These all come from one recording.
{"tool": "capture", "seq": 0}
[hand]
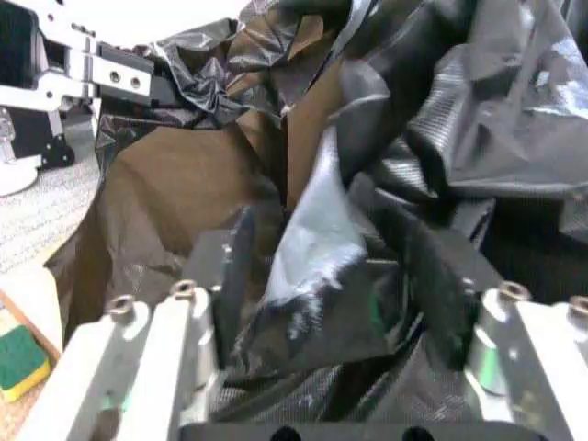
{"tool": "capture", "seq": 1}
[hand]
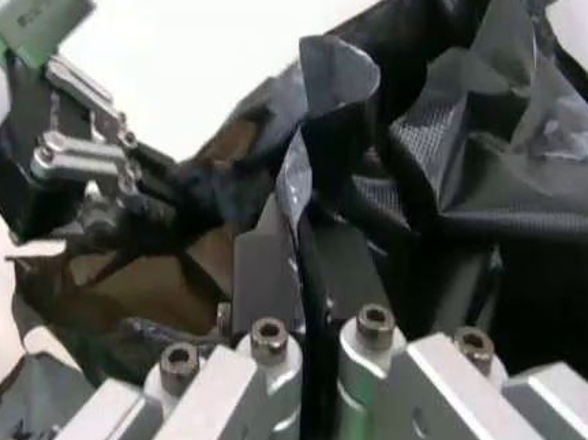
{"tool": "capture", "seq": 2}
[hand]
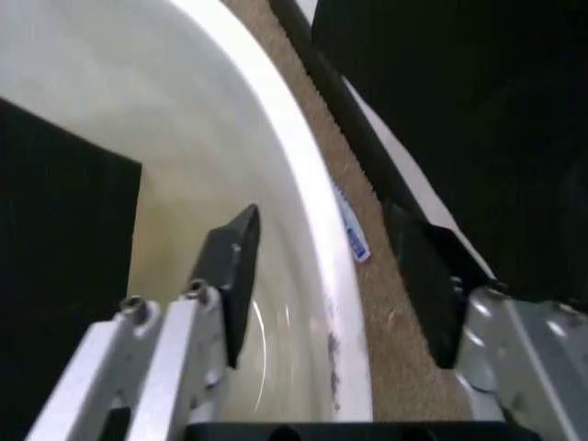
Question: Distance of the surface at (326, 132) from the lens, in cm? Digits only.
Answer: 39.7

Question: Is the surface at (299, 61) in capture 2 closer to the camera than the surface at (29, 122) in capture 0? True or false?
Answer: true

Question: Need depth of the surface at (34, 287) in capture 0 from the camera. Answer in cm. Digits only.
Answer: 59.5

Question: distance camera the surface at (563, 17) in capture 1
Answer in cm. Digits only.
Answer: 28.8

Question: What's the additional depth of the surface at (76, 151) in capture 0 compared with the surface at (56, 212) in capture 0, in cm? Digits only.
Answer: 23.2

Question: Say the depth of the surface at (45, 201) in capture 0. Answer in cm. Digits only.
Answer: 88.9

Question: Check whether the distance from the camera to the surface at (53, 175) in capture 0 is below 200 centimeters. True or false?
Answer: true

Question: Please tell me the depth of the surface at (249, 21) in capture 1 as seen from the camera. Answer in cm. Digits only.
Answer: 37.2

